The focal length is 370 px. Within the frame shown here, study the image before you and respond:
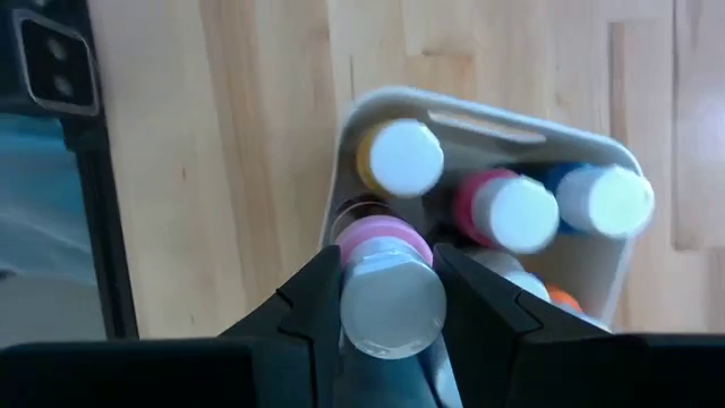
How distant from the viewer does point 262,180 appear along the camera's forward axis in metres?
0.231

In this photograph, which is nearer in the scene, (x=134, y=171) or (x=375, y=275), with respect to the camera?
(x=375, y=275)

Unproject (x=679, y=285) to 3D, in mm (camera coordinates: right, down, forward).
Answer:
(221, 59, 254)

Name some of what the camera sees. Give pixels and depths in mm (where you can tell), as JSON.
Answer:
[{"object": "white caddy", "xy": [476, 118]}, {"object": "pink-banded paint bottle", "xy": [391, 288], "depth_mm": 87}]

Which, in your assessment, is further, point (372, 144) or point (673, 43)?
point (673, 43)

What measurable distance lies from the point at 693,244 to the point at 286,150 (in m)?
0.283

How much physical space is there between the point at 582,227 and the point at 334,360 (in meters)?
0.115

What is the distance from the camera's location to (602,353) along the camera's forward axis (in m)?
0.043

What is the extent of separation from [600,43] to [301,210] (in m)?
0.219

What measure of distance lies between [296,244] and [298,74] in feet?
0.347

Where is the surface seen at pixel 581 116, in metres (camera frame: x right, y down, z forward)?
(0.144, -0.055, 0.239)

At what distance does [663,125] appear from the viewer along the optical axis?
0.794ft

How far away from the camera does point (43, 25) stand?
18.1 cm

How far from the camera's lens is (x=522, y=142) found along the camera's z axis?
186 millimetres

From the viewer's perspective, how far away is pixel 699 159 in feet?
0.806

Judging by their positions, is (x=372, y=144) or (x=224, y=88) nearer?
(x=372, y=144)

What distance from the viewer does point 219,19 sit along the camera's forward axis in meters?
0.221

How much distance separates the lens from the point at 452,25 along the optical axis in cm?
22.9
